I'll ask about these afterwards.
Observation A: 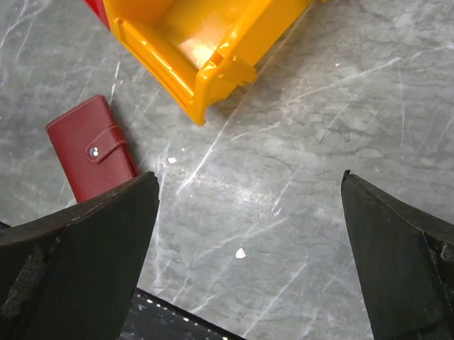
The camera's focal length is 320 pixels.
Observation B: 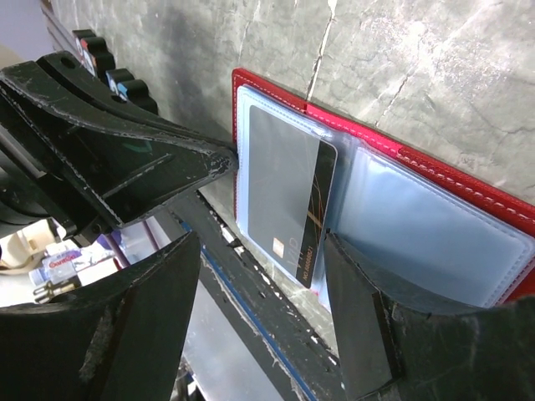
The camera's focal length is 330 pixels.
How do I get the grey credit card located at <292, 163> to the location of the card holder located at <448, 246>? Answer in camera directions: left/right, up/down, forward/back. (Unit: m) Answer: right 0.05m, down 0.03m and back 0.04m
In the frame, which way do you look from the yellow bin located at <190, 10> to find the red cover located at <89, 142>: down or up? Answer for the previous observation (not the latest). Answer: down
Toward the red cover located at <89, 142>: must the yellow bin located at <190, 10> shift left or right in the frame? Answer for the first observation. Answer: left
